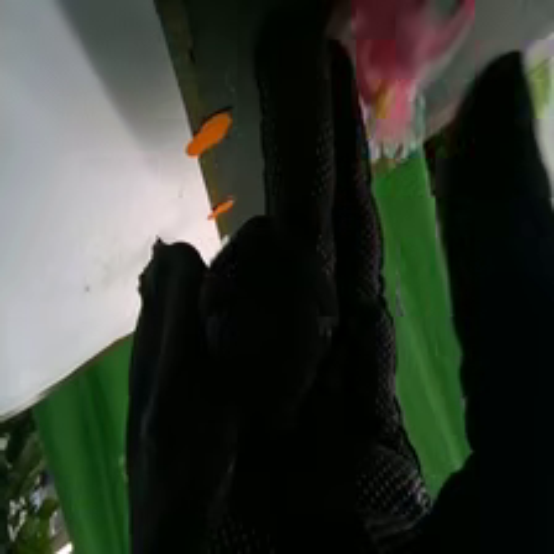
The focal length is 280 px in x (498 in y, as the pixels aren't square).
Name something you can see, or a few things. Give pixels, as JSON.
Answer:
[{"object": "pink flower", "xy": [399, 55]}]

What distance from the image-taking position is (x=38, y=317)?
0.182 metres

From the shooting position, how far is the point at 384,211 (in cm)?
142.8

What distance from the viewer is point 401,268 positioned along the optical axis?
142.3cm

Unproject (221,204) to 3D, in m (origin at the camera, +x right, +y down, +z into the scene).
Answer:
(-0.040, -0.028, 0.194)

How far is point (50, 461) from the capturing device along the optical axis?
119.8 cm

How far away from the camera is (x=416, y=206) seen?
1.421 m

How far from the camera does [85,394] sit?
1.255 meters

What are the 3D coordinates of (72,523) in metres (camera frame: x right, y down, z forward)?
(-0.900, 0.608, 1.205)

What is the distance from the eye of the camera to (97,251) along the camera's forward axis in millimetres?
158

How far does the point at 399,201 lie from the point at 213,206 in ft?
4.618

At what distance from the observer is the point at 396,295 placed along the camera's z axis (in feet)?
4.652

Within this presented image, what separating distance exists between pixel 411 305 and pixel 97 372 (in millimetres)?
1527

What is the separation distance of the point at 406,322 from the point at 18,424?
9.742ft

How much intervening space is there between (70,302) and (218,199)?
11.1 cm
